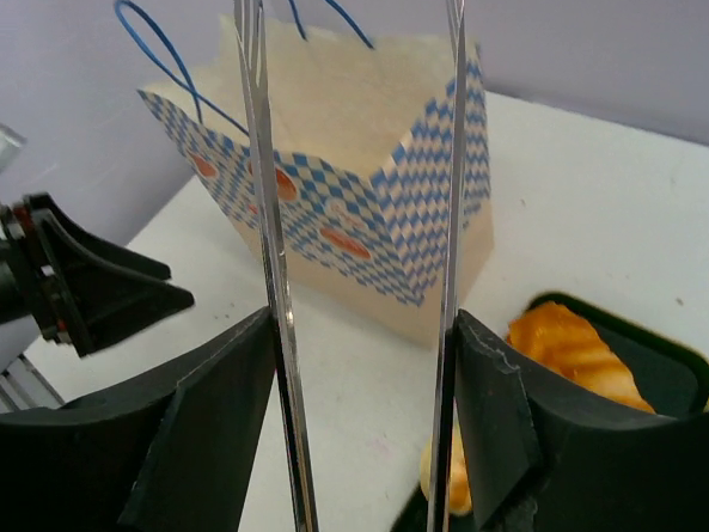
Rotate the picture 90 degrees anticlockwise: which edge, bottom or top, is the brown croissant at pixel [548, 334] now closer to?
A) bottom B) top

B) top

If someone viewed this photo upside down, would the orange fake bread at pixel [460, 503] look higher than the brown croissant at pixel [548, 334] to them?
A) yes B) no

A) yes

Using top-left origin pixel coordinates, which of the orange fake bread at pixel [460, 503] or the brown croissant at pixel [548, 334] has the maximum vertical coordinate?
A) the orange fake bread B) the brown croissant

A) the orange fake bread

